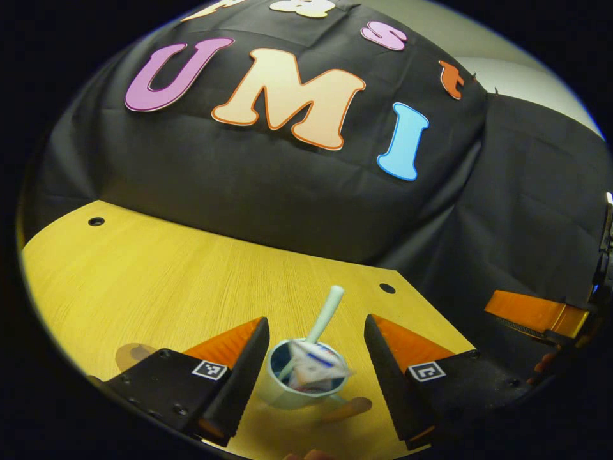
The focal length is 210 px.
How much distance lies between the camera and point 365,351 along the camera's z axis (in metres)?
0.271

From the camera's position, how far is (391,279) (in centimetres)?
58.9

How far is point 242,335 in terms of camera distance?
11.4cm

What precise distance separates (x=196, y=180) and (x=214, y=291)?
0.320m

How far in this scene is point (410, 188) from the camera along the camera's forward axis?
21.65 inches

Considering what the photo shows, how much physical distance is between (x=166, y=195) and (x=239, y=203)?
0.217m

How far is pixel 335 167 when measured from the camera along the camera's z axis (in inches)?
19.72

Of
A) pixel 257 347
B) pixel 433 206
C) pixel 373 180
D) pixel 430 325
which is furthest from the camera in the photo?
pixel 433 206

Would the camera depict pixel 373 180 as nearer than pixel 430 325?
No

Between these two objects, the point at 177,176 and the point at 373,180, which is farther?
the point at 373,180

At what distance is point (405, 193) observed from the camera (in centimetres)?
55.2

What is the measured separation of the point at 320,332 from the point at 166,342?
0.689ft

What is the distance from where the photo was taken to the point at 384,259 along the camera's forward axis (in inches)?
26.23

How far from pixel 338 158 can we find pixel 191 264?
446 mm

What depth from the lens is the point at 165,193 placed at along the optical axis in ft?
1.478

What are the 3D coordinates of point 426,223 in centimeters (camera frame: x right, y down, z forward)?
(42.5, -3.0, 63.5)

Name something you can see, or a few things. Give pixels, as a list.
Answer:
- cup [295,383]

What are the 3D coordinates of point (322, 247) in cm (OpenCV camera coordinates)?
(4.8, 5.9, 59.9)
